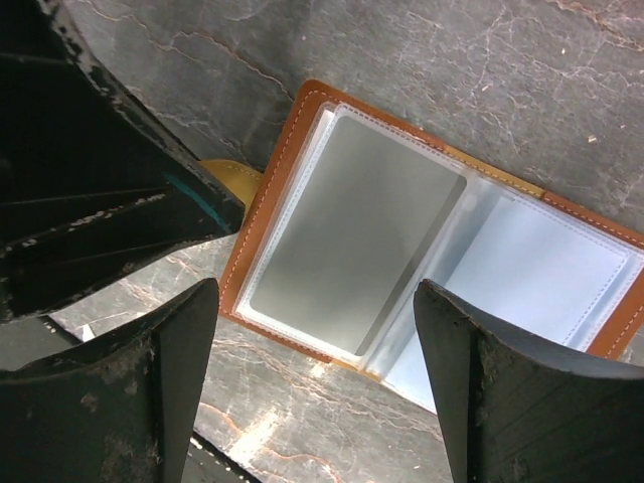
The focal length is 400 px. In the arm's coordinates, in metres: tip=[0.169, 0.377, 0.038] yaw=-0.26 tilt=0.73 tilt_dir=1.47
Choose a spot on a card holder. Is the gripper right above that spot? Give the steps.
Card holder: at (367, 208)
Spot straight below the gripper: (319, 281)
Gap right in the picture ≈ 0.019 m
Gap up in the picture ≈ 0.030 m
Picture right, in the arm's axes = (cos(yaw), sin(yaw)) = (cos(-0.26), sin(-0.26)) = (0.966, -0.257)
Picture up, in the arm's axes = (-sin(yaw), cos(yaw)) = (0.257, 0.966)
Move = gap right × picture right + gap up × picture up = 0.019 × (0.966, -0.257) + 0.030 × (0.257, 0.966) = (0.026, 0.024) m
New position = tip + move = (0.169, 0.377) + (0.026, 0.024) = (0.195, 0.401) m
Distance to move = √(0.026² + 0.024²) = 0.035 m
Lined up (within 0.02 m)? 0.035 ≥ 0.02, so no
